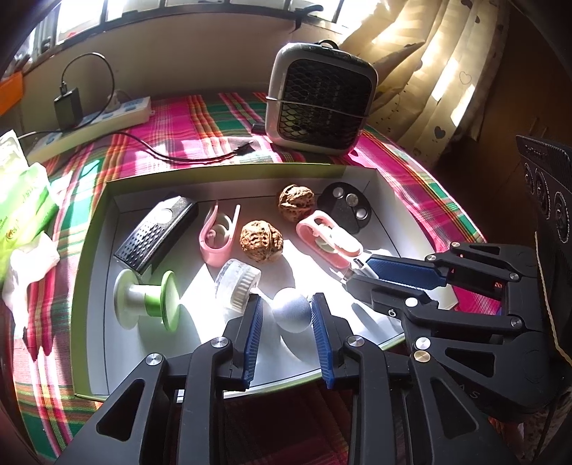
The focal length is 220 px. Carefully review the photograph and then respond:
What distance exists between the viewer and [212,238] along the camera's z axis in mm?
137

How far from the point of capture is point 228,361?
2.79 inches

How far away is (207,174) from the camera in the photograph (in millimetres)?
150

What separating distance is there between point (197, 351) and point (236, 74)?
1.754 feet

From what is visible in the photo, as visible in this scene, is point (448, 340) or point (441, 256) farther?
point (441, 256)

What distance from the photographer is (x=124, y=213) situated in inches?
5.77

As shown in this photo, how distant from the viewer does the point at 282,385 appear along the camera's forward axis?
77 mm

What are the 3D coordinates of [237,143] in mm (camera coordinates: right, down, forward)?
(-57, -119, 238)

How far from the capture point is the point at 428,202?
257 millimetres

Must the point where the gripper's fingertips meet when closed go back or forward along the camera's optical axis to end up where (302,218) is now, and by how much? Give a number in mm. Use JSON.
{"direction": "forward", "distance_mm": 35}

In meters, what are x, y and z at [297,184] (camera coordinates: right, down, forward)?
(0.010, -0.051, 0.185)

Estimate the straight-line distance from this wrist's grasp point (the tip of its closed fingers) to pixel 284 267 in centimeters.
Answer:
2.7

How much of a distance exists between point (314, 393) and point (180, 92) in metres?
0.54

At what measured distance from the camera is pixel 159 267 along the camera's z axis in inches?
5.11

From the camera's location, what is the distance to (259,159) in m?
0.22

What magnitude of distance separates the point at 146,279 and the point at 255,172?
0.11 m

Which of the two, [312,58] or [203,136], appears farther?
[203,136]

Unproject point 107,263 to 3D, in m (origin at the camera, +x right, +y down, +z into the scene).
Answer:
(-0.125, 0.014, 0.116)

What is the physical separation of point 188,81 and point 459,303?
1.968 ft

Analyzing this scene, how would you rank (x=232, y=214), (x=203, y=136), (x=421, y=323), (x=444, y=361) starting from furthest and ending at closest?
(x=203, y=136), (x=232, y=214), (x=421, y=323), (x=444, y=361)

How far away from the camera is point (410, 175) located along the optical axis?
0.29m

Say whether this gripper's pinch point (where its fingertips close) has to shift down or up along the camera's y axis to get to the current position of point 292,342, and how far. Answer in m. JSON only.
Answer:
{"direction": "down", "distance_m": 0.024}

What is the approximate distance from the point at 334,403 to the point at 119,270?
16.3 cm

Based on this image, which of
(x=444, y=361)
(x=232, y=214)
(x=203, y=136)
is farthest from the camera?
(x=203, y=136)

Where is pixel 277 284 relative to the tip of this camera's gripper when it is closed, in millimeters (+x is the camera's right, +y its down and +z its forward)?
(-5, -8, 12)

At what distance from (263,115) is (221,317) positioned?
31.6 cm
